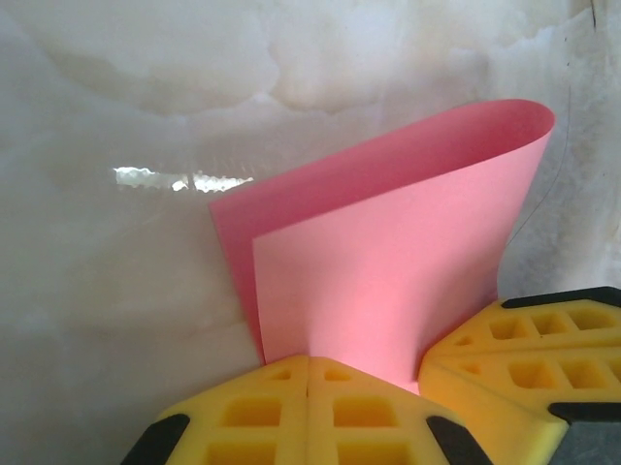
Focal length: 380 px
Prompt: Hey, is the paper at [382, 256] within 22 mm of your fingertips right now?
Response: no

Prompt: Hey, is the thin curved scratch at [555, 179] within 300 mm of your fingertips right now?
Response: yes

